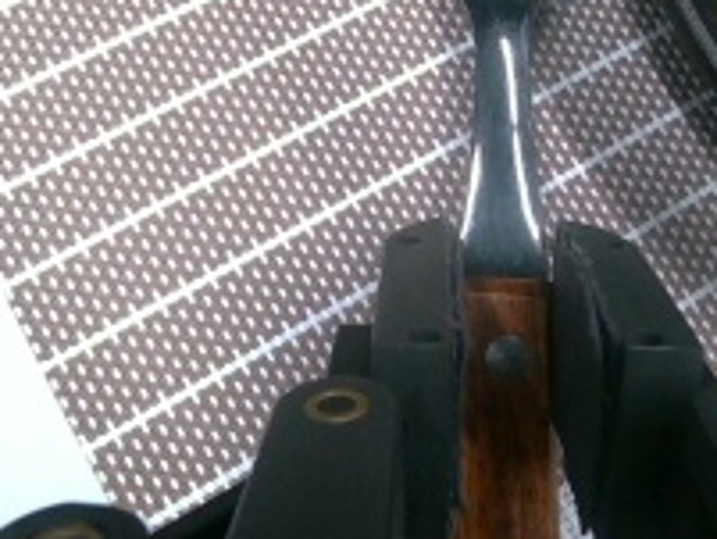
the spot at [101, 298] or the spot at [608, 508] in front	the spot at [608, 508]
